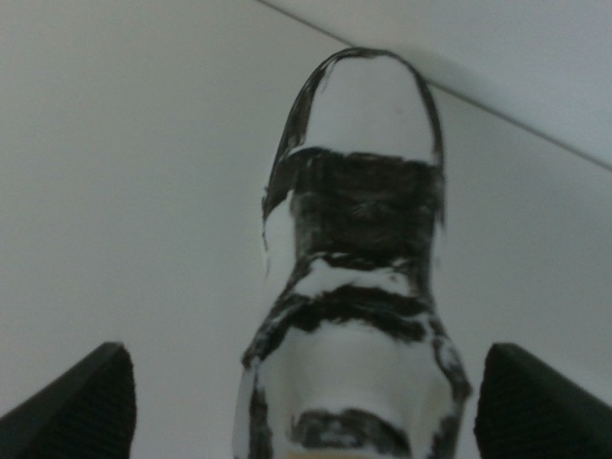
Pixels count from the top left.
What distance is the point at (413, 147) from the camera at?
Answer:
About 16.4 centimetres
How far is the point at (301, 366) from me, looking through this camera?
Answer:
About 11.2 centimetres
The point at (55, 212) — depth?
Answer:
About 19.5 centimetres
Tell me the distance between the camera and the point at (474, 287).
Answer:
About 19.2 centimetres
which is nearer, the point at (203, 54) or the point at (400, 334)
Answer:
The point at (400, 334)
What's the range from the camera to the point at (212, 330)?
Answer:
About 18.5 centimetres
